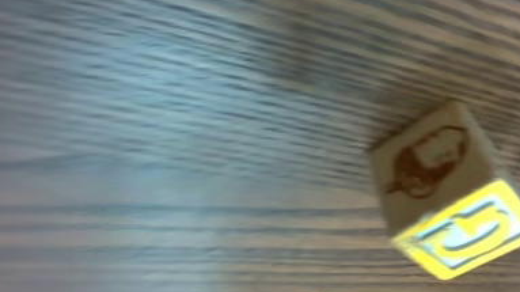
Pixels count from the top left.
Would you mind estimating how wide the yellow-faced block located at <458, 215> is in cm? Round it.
3 centimeters
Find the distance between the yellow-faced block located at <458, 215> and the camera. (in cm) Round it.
10 centimeters
